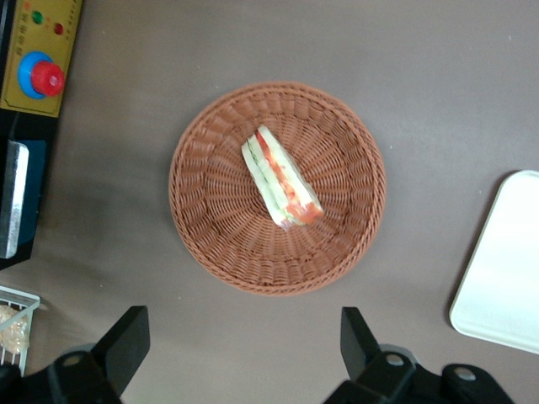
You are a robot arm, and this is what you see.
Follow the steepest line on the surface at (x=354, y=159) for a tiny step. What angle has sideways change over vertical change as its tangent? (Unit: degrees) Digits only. 28
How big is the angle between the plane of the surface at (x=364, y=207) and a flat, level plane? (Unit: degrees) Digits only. 61
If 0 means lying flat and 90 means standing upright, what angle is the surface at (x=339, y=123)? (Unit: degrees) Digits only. 63
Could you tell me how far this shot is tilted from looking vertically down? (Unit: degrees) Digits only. 11
